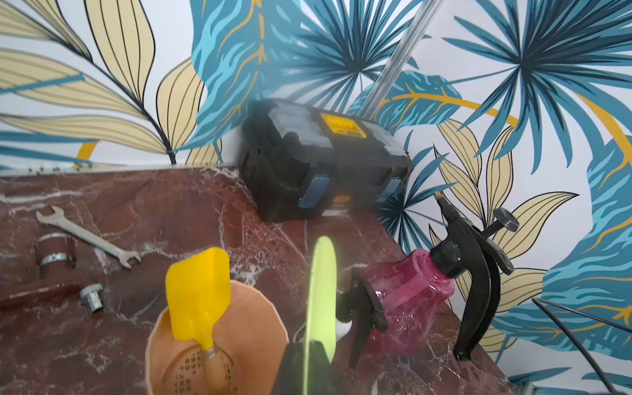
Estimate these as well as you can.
> Seen from the camera, which is farther off, the point at column 144, row 323 or the point at column 450, row 48?
The point at column 450, row 48.
> i need the depth for the point at column 157, row 125
(in mm) A rough figure will do. Write numbers in words.
Four hundred ninety-five millimetres.
> What distance is the point at column 158, row 330 from the camera at? (in mm) A rough figure will do. Write numbers in words.
Two hundred forty-one millimetres.
> Which is the closer of the two, the point at column 589, row 177 or the point at column 57, row 177?
The point at column 57, row 177.
